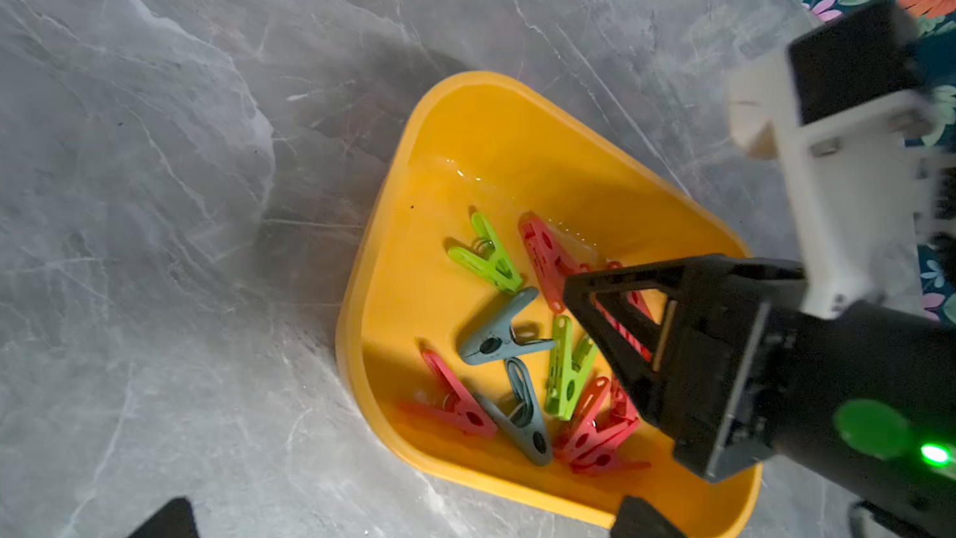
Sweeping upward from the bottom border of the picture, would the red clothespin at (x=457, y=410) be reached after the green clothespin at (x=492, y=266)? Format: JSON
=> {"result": "no"}
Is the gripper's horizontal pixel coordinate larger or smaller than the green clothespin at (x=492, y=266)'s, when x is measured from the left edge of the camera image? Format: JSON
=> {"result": "smaller"}
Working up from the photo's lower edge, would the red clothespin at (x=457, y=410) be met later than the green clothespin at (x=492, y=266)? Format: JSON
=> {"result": "no"}
